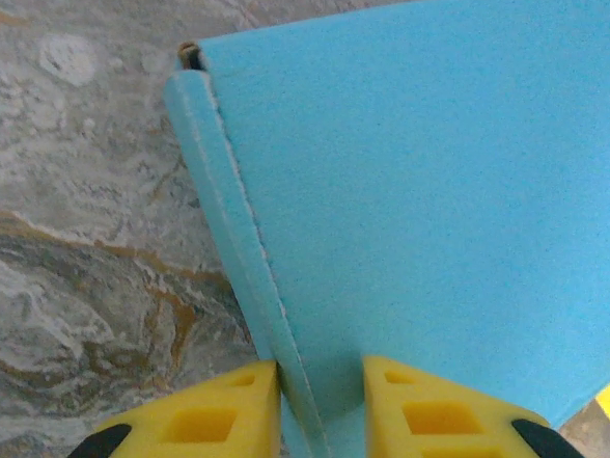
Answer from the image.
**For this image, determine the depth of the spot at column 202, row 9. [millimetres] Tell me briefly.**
Looks like 94 mm.

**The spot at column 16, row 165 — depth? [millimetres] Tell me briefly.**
Roughly 83 mm from the viewpoint.

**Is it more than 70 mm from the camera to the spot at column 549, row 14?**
yes

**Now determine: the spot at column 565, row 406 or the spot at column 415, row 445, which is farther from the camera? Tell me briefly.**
It would be the spot at column 565, row 406.

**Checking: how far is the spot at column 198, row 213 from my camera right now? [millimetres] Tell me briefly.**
Looks like 100 mm.

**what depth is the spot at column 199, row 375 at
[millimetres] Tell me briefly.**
Roughly 105 mm from the viewpoint.

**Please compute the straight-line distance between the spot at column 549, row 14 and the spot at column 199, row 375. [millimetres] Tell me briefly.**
Somewhere around 134 mm.

